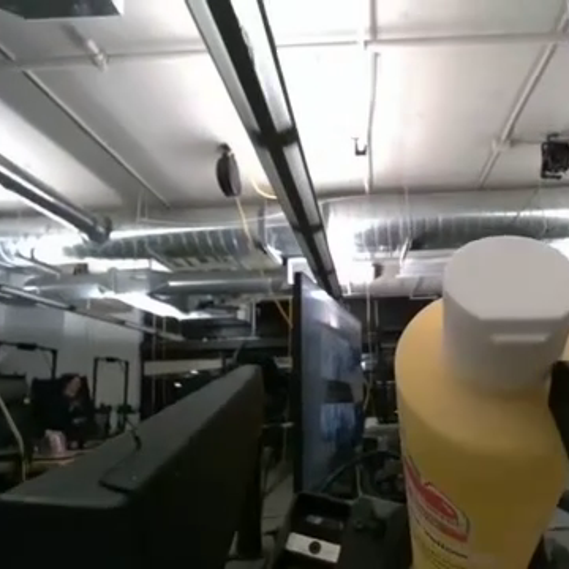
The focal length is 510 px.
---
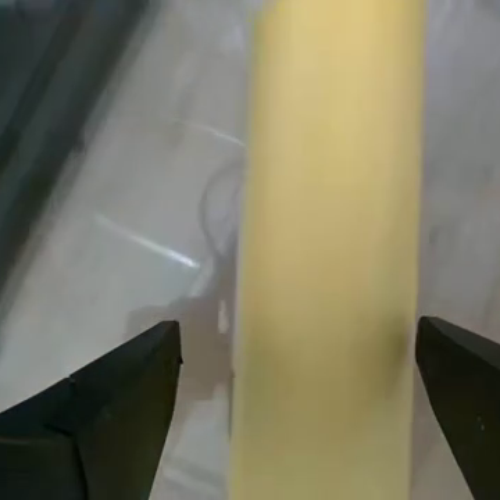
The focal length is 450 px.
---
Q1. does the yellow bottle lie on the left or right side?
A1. right

